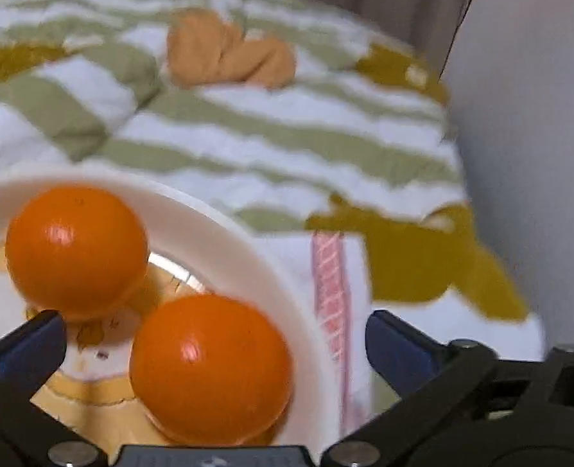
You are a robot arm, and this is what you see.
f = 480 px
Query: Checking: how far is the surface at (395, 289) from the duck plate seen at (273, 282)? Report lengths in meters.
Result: about 0.216 m
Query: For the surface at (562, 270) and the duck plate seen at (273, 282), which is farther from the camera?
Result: the surface at (562, 270)
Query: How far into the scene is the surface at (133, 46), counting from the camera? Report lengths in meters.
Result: about 0.619 m
